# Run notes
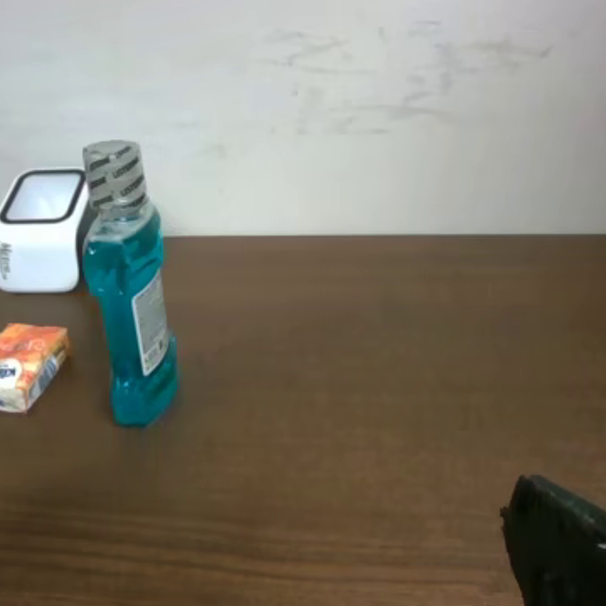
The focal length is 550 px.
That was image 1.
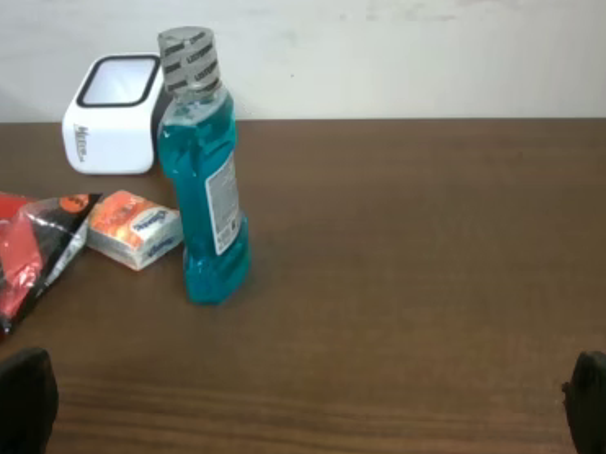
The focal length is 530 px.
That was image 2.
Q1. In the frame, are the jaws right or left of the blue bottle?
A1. Right.

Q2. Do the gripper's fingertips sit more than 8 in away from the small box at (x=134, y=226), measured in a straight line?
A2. Yes.

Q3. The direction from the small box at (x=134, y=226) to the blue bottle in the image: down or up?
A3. Up.

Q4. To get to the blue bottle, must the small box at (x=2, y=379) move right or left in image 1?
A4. Right.

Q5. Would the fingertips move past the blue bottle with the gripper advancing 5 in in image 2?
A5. No.

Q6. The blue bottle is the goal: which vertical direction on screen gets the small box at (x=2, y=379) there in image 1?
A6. Up.

